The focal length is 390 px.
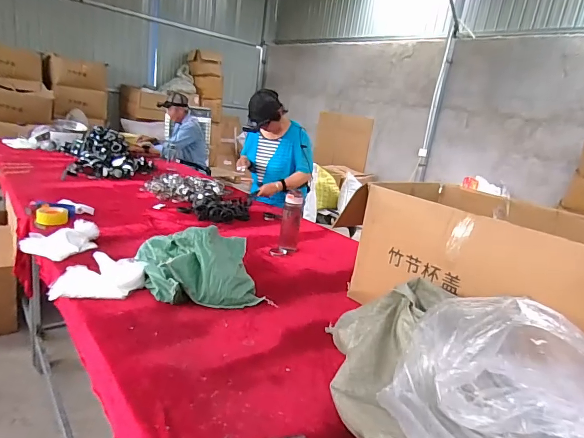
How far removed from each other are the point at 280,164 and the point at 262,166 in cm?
15.4

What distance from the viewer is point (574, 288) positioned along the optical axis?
792 millimetres

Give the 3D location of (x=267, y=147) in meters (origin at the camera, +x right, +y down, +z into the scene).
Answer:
(-0.153, -0.450, 2.439)

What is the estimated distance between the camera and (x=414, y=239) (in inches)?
42.32

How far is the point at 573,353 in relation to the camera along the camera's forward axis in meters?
0.55

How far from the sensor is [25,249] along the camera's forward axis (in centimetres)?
128.2

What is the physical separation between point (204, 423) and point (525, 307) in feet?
1.88

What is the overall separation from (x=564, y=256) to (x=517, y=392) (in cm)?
32.8

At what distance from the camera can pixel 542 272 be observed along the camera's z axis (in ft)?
2.75

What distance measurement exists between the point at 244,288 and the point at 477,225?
2.119ft

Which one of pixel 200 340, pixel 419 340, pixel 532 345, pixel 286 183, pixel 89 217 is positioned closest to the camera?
pixel 532 345

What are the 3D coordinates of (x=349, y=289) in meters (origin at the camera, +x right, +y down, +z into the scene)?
(0.187, 0.229, 1.265)

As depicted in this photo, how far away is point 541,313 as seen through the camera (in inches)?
23.96

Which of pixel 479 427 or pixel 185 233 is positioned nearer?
pixel 479 427

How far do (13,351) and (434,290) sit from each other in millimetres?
2220

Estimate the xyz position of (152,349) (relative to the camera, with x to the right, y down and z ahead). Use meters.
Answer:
(-0.313, 0.294, 0.875)

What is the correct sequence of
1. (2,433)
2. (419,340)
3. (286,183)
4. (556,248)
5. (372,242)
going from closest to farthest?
(419,340) < (556,248) < (372,242) < (2,433) < (286,183)

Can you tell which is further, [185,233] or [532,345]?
[185,233]

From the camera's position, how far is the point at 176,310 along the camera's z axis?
1056 mm

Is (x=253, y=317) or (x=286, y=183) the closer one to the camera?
(x=253, y=317)

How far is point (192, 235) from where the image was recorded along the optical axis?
3.775 ft

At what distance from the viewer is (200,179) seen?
2.44 metres

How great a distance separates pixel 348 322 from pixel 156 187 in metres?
1.71
